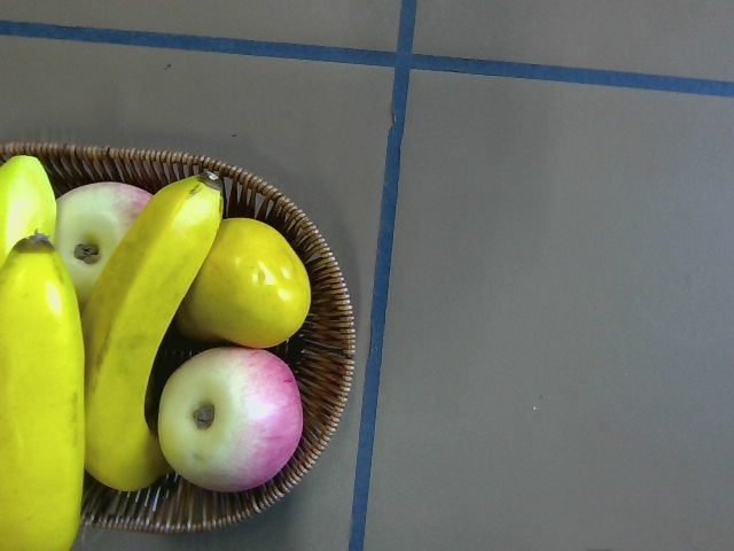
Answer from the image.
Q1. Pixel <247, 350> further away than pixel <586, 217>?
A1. No.

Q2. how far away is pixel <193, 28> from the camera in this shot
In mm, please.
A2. Roughly 362 mm.

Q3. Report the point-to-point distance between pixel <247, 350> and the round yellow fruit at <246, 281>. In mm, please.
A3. Roughly 48 mm.

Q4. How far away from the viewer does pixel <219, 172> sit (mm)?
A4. Roughly 318 mm.

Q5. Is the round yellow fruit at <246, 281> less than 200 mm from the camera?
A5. No.

